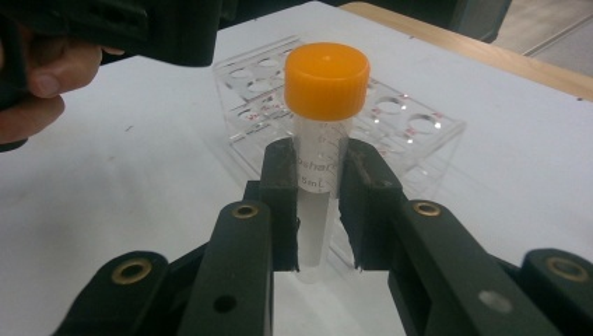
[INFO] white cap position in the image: white cap not found
[INFO] pixel of the orange-capped tube: x=318, y=174
[INFO] which farther pixel x=479, y=219 or pixel x=277, y=161: pixel x=479, y=219
[INFO] pixel x=395, y=221 depth from viewpoint: 7.7 centimetres
